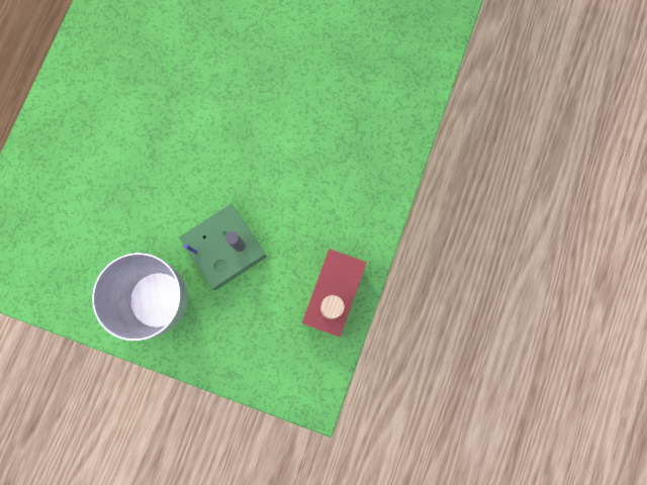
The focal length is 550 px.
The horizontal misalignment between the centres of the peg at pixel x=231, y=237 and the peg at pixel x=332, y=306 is 0.135 m.
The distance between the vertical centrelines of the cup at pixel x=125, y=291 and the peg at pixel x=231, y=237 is 0.122 m.
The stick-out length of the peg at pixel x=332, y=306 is 0.067 m.
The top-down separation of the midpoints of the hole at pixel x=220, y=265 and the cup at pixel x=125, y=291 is 0.091 m.
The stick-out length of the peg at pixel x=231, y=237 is 0.062 m.
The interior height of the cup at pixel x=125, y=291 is 0.082 m.
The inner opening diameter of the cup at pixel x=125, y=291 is 0.093 m.
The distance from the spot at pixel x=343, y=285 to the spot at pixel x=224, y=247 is 0.152 m.
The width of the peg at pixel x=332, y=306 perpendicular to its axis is 0.024 m.
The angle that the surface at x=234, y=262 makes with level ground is 0 deg.
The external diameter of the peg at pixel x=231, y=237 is 0.015 m.
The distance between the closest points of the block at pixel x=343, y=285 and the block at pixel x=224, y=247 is 0.071 m.
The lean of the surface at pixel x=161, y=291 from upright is 90 deg.
